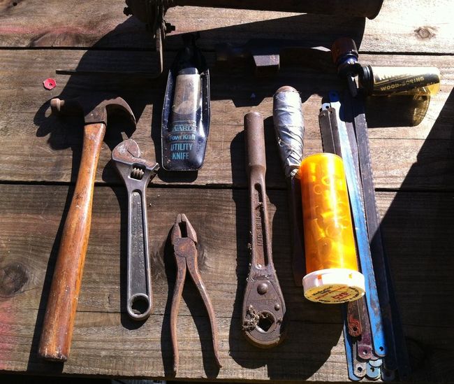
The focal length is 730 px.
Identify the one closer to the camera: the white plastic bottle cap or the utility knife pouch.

white plastic bottle cap

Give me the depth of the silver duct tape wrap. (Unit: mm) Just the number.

814

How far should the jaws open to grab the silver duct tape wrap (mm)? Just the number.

33

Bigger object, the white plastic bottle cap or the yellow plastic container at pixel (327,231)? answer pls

yellow plastic container

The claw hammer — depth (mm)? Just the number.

765

